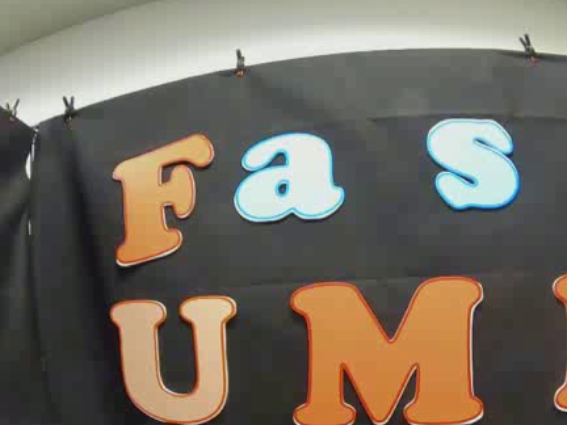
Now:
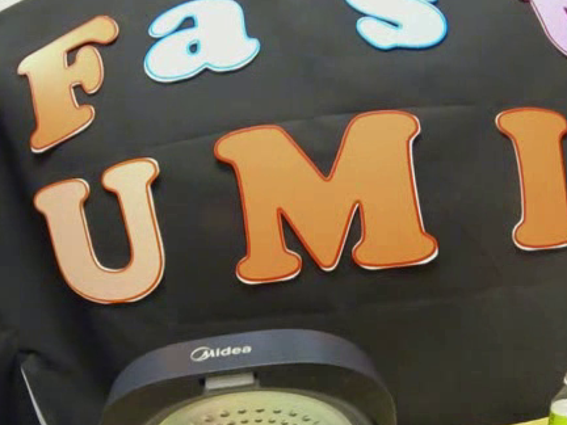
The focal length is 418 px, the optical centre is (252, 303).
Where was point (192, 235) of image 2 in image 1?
[257, 376]
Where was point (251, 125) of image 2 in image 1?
[327, 279]
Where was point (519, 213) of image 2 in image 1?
[563, 376]
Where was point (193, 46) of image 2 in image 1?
[282, 187]
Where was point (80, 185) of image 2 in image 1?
[158, 308]
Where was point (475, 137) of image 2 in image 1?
[532, 302]
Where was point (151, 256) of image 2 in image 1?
[215, 388]
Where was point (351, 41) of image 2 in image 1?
[428, 198]
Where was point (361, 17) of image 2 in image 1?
[440, 172]
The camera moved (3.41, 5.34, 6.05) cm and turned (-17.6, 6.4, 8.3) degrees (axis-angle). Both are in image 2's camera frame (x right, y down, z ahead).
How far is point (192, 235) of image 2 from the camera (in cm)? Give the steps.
Match in image 1: (257, 376)
Lens distortion: too large to triangulate
Depth ~ 76.8 cm
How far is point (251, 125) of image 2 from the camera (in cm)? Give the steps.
Match in image 1: (327, 279)
Lens distortion: too large to triangulate
Depth ~ 69.1 cm
